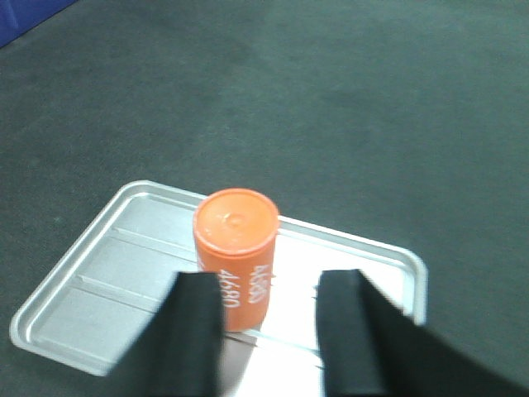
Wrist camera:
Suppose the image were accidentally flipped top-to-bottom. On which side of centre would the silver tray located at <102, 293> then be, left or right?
Left

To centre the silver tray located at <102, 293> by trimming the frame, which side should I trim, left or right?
Right

